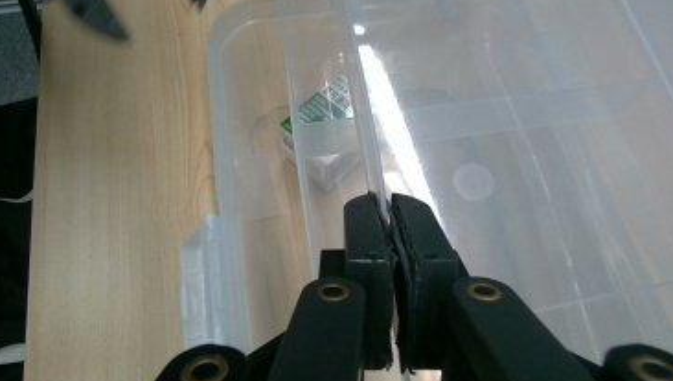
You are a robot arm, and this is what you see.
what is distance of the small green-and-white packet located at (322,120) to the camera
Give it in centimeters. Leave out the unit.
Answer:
27.9
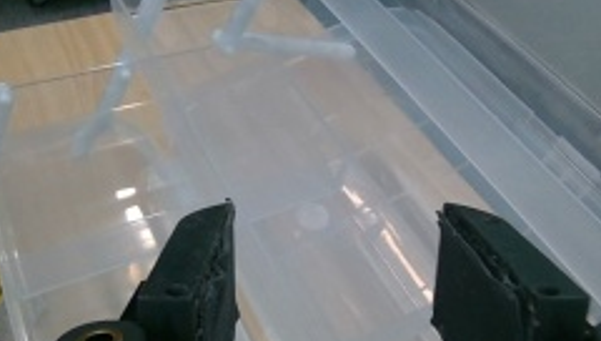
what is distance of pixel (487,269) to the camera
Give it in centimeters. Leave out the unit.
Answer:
8.4
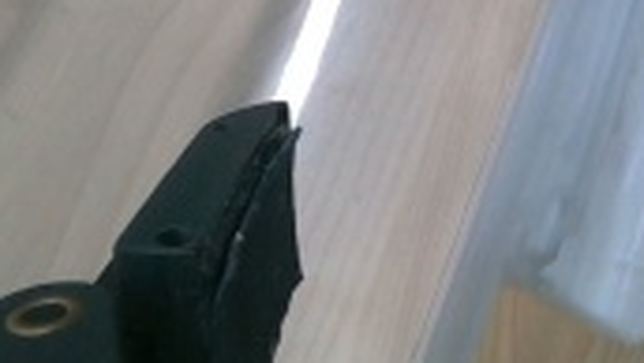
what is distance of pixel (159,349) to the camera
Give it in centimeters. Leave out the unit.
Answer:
7.7
